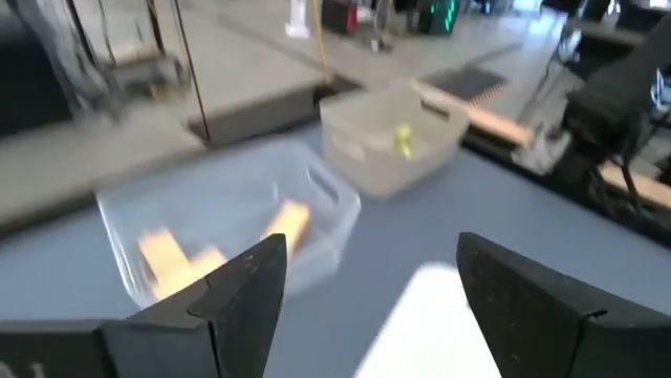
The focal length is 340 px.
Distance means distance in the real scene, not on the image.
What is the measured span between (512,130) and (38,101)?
244.9 cm

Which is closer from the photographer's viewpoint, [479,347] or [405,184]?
[479,347]

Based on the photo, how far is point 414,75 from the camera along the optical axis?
3278 mm

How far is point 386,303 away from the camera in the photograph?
333 millimetres

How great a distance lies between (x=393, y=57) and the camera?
3.66 metres

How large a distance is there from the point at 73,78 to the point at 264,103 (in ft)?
4.12

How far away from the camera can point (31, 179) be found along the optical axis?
163.8 centimetres

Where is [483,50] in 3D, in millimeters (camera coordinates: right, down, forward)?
(1733, -1683, 4015)

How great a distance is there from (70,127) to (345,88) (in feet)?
6.29

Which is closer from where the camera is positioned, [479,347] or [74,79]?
[479,347]

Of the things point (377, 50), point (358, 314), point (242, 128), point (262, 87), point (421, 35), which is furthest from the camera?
point (421, 35)

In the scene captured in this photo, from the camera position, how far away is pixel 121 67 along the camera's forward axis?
2.39 m

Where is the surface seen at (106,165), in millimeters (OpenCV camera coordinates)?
(-1222, -143, 1774)

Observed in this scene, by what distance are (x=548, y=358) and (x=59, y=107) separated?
8.733 ft

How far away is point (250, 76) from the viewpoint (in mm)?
2862

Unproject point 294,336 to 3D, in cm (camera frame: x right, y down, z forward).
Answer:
(-3.9, 12.6, 29.7)

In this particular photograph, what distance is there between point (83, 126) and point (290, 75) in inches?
62.86

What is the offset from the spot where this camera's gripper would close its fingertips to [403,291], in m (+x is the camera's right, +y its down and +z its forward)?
(0.056, 0.082, 0.236)

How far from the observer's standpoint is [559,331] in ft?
0.20

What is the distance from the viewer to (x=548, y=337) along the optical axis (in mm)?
64

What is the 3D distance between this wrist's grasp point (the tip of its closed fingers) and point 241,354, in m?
0.05

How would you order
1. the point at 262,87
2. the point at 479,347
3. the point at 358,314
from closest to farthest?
the point at 479,347
the point at 358,314
the point at 262,87

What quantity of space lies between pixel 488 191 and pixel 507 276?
0.46 m

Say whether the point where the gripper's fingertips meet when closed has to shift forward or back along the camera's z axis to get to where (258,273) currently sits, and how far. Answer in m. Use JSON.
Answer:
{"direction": "back", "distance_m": 0.030}

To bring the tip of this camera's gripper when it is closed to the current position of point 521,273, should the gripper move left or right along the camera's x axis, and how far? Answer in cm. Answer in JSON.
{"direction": "right", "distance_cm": 3.0}

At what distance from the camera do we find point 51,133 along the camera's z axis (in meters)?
1.95

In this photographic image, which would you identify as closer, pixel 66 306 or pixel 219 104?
pixel 66 306
